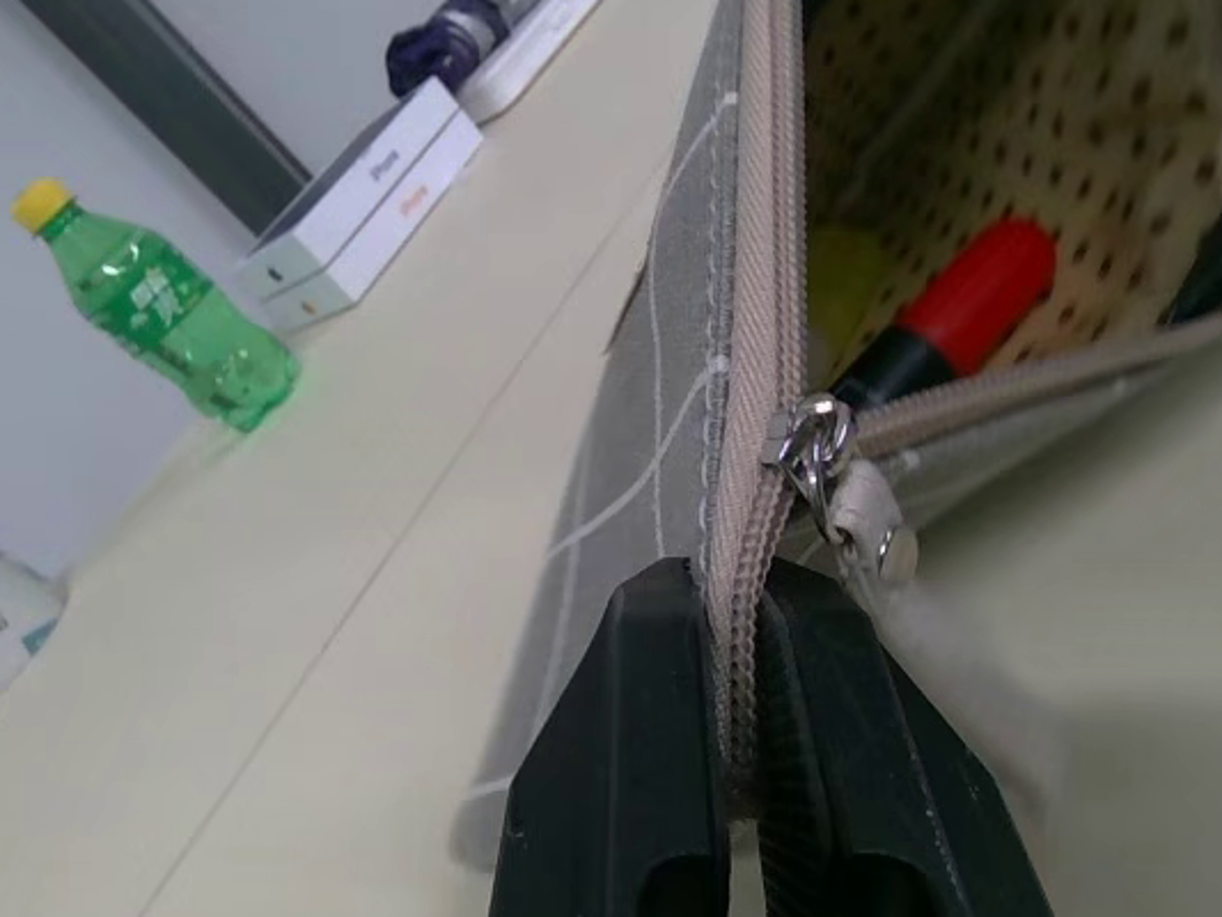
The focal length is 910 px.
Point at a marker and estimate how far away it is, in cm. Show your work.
Position in the image: (941, 340)
Edge pixels: (921, 294), (986, 359)
Size in pixels = sqrt((986 - 921)**2 + (359 - 294)**2) = 92 px
Physical size ~ 1.8 cm
Depth = focal length * physical size / size in pixels = 910 * 1.8 / 92 = 17.8 cm
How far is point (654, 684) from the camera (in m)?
0.070
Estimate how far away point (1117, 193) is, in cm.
16.3
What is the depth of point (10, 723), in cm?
43.9
